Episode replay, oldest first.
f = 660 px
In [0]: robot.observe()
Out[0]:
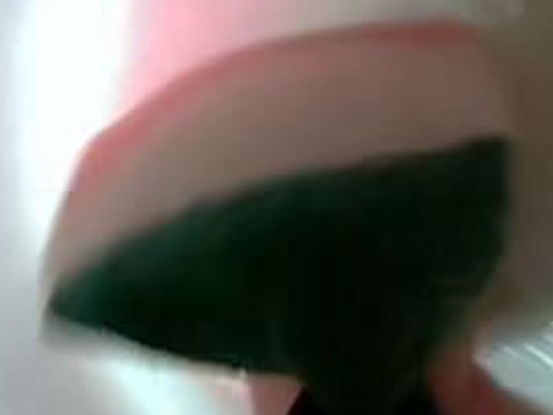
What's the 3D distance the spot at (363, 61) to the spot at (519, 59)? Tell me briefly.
I get 19 millimeters.
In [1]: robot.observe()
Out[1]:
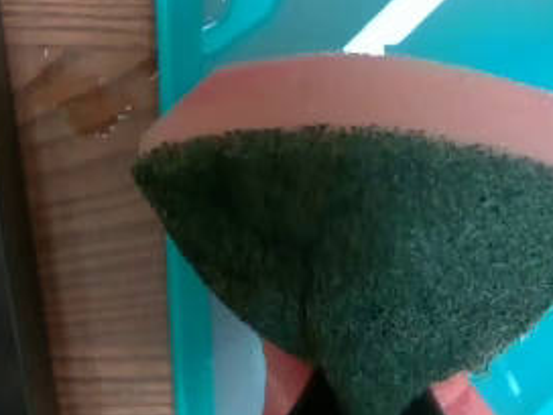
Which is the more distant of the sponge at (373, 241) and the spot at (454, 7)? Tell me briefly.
Probably the spot at (454, 7).
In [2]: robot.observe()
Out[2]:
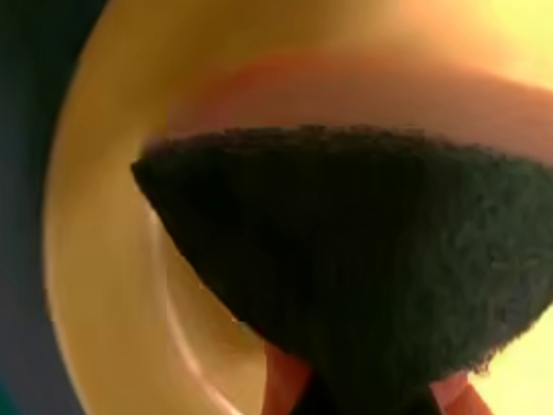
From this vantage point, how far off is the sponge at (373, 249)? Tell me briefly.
Estimated at 71 millimeters.
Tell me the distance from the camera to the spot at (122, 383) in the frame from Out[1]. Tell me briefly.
It's 290 millimeters away.
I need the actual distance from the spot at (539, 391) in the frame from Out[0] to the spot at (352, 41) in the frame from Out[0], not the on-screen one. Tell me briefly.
Around 55 millimeters, point to point.
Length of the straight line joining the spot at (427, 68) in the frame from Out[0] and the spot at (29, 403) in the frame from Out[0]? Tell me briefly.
Around 120 millimeters, point to point.
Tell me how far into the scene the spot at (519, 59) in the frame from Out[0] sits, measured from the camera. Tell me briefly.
Looks like 73 millimeters.
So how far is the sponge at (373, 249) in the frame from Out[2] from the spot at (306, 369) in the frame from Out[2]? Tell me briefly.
About 23 millimeters.
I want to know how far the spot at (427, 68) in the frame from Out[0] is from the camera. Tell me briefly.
Somewhere near 77 millimeters.
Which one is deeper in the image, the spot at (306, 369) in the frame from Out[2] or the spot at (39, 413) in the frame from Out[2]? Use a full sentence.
It would be the spot at (39, 413) in the frame from Out[2].
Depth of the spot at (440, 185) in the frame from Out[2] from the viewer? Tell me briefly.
Somewhere near 69 millimeters.
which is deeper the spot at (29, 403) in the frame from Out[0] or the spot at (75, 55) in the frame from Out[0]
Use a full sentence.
The farther one is the spot at (29, 403) in the frame from Out[0].
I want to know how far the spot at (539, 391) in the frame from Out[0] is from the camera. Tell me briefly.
About 90 millimeters from the camera.
